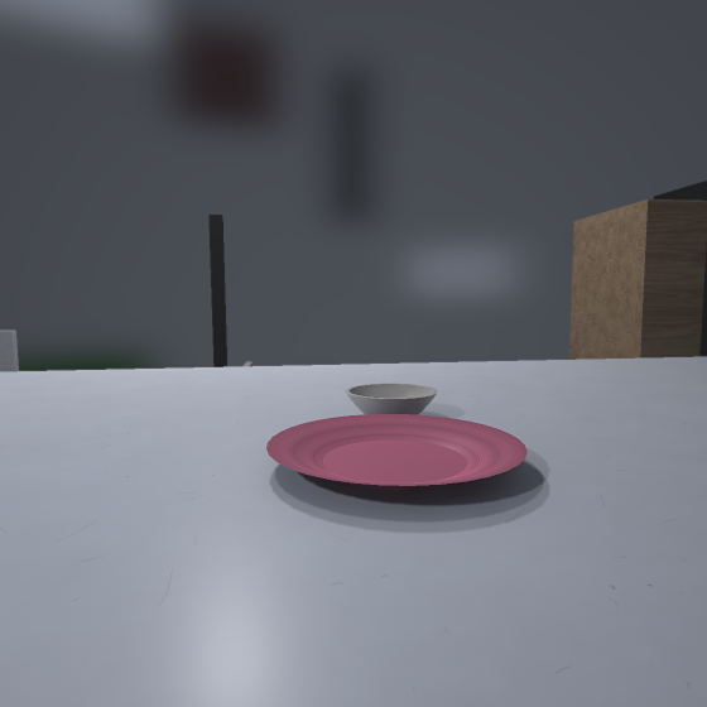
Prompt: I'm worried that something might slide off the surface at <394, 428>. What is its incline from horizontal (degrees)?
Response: 20

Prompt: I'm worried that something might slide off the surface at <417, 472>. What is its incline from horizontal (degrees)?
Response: 0

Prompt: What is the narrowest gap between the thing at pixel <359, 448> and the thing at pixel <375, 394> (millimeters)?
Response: 16

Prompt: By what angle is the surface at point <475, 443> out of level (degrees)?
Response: 20

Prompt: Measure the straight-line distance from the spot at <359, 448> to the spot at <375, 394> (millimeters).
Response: 165

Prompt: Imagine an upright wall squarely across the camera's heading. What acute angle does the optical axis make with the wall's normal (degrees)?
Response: 5

